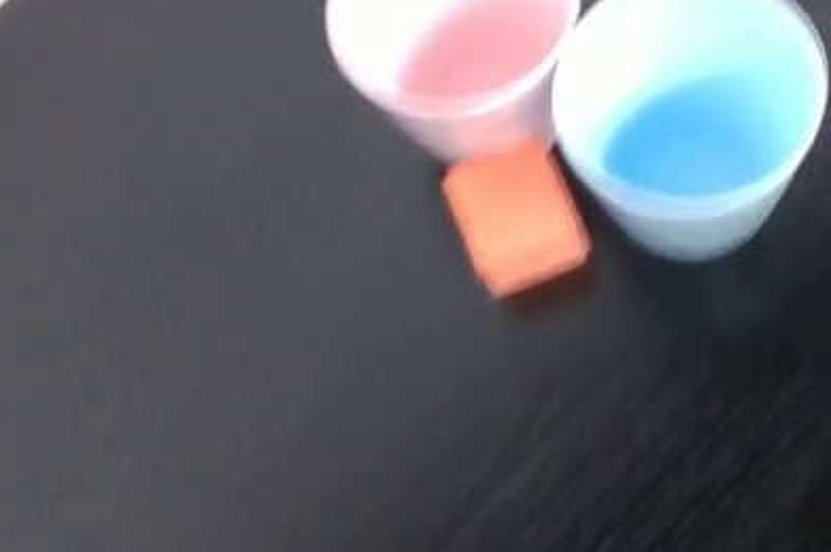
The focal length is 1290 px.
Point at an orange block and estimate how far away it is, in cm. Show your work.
Pixel: (513, 204)
Opposite edges: (492, 155), (543, 283)
Size in pixels = √((543 - 492)² + (283 - 155)²) = 138 px
Real size ≈ 4.9 cm
Depth = focal length · real size / size in pixels = 1290 · 4.9 / 138 = 45.8 cm
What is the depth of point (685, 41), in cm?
42.1
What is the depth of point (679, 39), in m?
0.420
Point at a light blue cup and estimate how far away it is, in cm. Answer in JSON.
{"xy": [691, 75], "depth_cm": 43.8}
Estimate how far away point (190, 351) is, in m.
0.475
